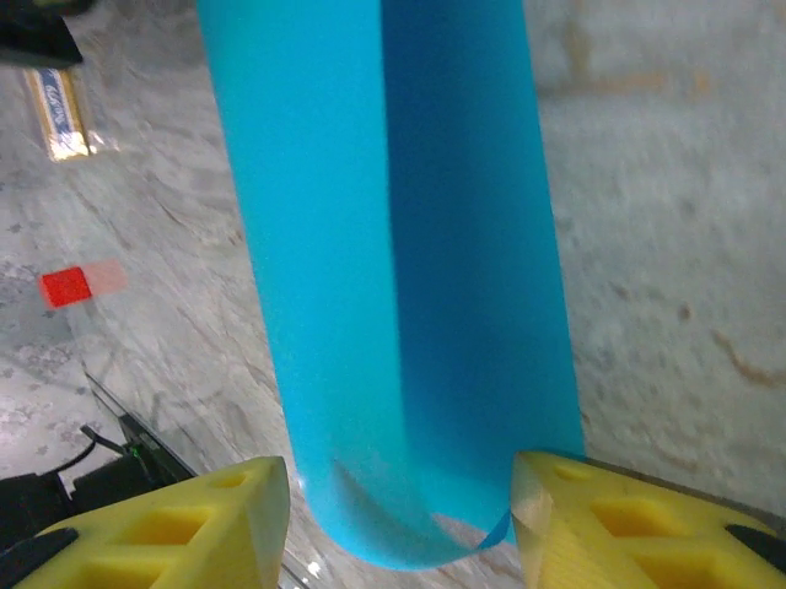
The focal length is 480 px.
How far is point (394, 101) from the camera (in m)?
0.088
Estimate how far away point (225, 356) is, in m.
0.221
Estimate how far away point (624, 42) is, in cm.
6.4
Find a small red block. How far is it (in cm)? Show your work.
Location: (64, 287)
Opposite edges: (60, 271), (69, 303)
Apparent size = √((69 - 60)² + (303 - 271)²) = 33 px
Real size ≈ 2.9 cm
Distance from the camera = focal length · real size / apparent size = 480 · 2.9 / 33 = 42.2 cm
